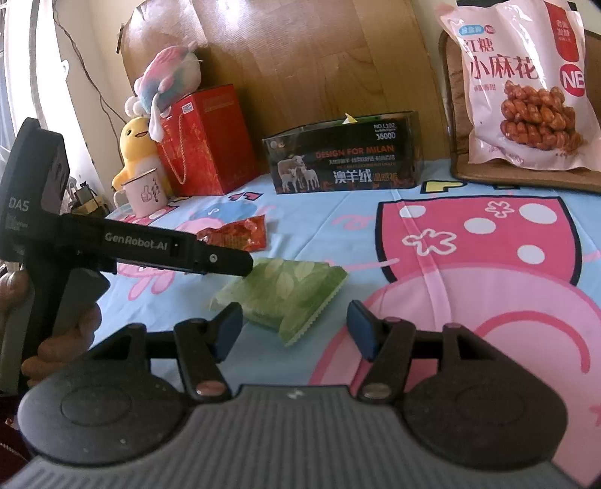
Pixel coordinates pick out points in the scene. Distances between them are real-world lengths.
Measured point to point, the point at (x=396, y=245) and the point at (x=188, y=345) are 17.5 centimetres apart.
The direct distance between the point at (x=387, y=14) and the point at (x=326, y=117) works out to 21.7 centimetres.
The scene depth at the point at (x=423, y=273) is 17.1 centimetres.
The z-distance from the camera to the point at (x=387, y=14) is 29.2 centimetres.
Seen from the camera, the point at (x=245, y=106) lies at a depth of 51.4 centimetres.
